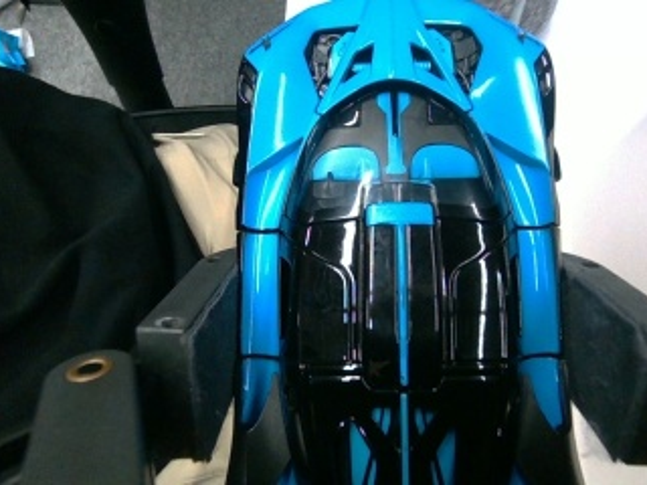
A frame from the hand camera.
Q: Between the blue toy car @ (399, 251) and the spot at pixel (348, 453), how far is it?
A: 1.5 inches.
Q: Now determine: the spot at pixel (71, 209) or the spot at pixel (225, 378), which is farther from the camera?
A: The spot at pixel (71, 209).
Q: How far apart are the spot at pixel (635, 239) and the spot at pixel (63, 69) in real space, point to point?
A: 50.8 inches.
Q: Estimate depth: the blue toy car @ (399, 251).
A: 3.1 inches.
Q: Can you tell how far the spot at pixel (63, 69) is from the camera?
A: 44.8 inches.
